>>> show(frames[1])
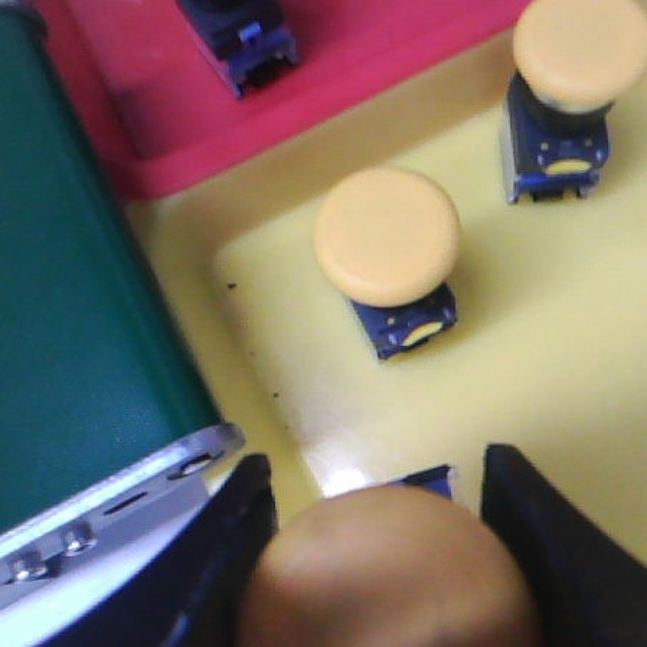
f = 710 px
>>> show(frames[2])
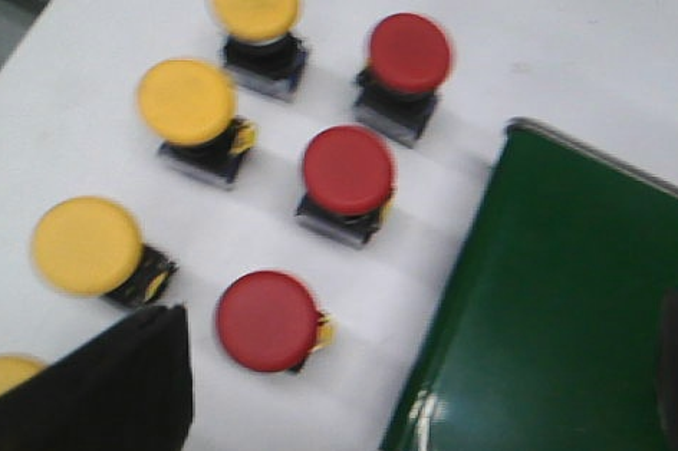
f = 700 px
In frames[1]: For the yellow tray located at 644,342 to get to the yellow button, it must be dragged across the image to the left.
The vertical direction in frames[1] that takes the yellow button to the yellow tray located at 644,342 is down.
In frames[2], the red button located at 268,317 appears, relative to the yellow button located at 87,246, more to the right.
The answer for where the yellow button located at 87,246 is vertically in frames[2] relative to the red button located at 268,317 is up.
